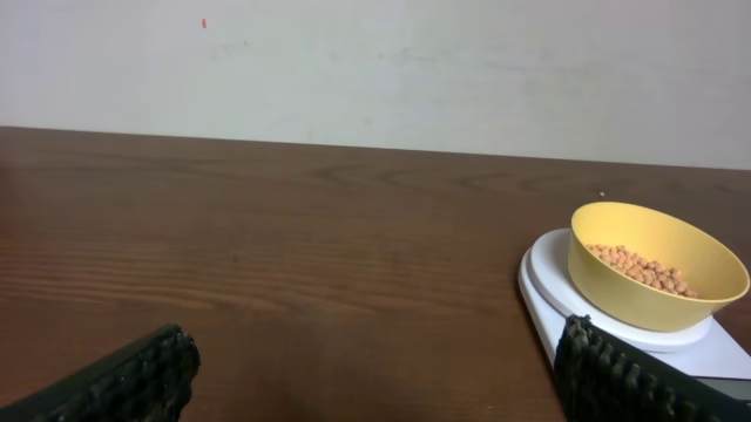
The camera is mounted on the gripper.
With the gripper as reference, the pale yellow-green bowl at column 608, row 223 sits to the right.
To center on the white scale at column 699, row 349, the arm must translate right.
To be level with the pale yellow-green bowl at column 608, row 223, the gripper must still advance 231 mm.
Measured in the wrist cam image, the white scale at column 699, row 349's vertical distance from the end effector's aim line is 144 mm down.
The approach-axis offset between the TCP and the white scale at column 699, row 349 is 137 mm.
